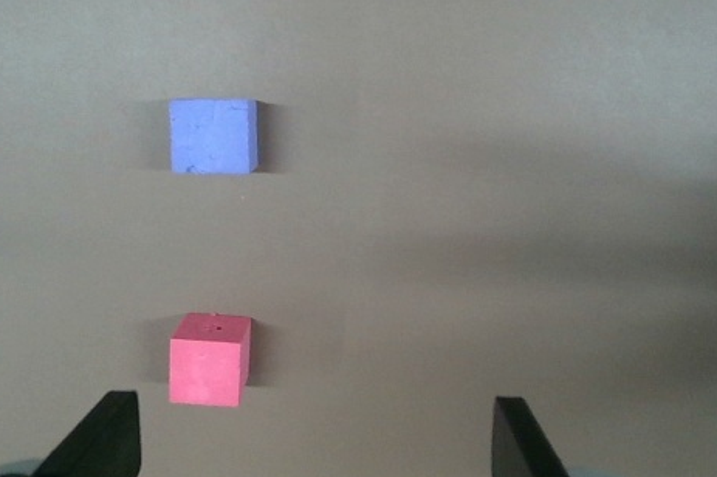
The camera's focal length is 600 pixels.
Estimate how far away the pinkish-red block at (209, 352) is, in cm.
52.7
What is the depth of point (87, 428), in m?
0.130
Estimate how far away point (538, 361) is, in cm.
58.1
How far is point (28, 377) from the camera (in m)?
0.569
